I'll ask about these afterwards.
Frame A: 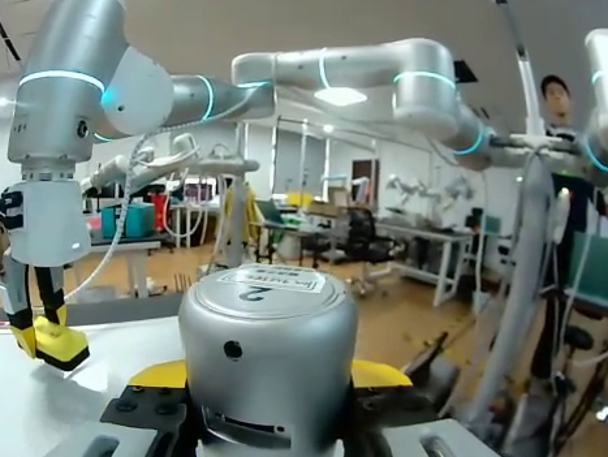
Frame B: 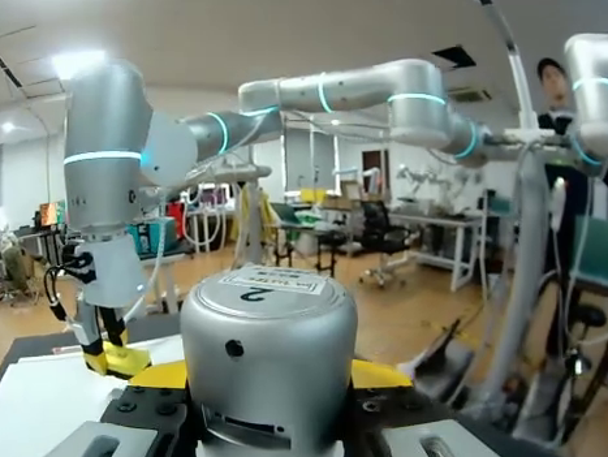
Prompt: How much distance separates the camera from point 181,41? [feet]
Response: around 6.9 feet

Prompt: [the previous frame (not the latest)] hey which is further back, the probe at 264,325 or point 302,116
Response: point 302,116

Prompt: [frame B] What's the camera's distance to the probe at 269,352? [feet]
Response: around 0.2 feet

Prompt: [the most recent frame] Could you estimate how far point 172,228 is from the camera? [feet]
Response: around 4.7 feet

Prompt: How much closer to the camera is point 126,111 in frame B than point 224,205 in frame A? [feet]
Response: 6.2 feet

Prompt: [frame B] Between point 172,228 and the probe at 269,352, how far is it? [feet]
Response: around 5.1 feet

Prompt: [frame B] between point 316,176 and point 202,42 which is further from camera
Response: point 316,176

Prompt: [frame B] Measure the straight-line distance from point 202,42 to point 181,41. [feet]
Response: around 0.7 feet

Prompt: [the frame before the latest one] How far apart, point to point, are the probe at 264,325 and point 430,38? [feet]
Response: around 9.6 feet

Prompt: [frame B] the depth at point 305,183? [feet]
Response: around 16.5 feet

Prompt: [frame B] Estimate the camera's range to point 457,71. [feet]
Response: around 8.9 feet

